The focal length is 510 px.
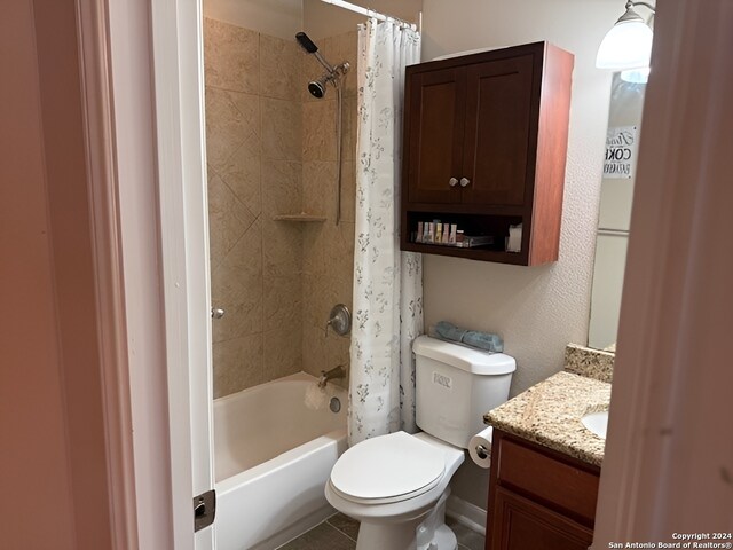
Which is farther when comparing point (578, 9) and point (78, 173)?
point (578, 9)

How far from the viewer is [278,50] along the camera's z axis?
8.60ft

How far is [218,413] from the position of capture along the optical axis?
2.61 m

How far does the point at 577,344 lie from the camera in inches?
73.9

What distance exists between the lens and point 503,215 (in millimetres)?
1849

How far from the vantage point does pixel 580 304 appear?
1854 millimetres

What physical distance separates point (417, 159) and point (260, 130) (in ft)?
3.23

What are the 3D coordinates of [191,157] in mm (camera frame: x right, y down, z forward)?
(-237, -159, 699)

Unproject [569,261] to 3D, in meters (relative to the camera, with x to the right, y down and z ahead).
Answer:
(0.73, -0.05, 1.86)

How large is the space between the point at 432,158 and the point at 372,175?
0.25m

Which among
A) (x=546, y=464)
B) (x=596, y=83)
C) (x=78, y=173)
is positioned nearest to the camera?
(x=78, y=173)

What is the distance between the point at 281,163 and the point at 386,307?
1061 mm

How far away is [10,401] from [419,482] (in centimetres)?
127

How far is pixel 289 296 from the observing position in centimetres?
288

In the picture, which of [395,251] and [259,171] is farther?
[259,171]

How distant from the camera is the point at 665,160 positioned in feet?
0.92

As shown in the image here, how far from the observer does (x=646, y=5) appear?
1.51 metres

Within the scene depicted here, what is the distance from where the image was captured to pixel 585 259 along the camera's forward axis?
5.99 ft

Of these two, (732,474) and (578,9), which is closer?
(732,474)

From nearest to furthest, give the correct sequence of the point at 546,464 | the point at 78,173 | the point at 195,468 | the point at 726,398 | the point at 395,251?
the point at 726,398 → the point at 78,173 → the point at 195,468 → the point at 546,464 → the point at 395,251

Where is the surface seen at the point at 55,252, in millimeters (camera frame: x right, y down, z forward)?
(-449, -32, 744)

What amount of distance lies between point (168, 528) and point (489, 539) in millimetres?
1202

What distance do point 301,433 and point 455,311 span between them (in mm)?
1161
